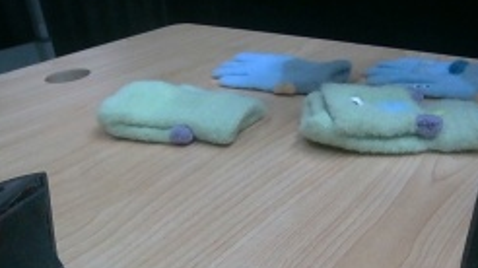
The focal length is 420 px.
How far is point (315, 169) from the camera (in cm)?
25.5
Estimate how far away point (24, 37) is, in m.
1.67
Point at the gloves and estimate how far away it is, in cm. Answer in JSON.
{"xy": [183, 113], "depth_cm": 30.1}
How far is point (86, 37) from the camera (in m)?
1.70
